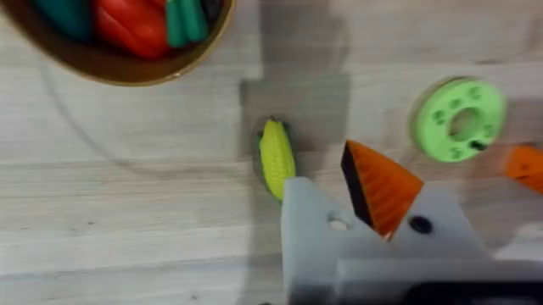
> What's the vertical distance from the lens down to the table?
Roughly 0.314 m
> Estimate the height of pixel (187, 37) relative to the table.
Roughly 0.048 m
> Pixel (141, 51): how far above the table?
Roughly 0.049 m
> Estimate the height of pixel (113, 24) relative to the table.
Roughly 0.054 m
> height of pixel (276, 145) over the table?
Roughly 0.028 m
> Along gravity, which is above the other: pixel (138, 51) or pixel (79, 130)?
Pixel (138, 51)
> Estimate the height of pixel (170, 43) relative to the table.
Roughly 0.051 m
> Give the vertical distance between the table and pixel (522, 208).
Roughly 0.000 m
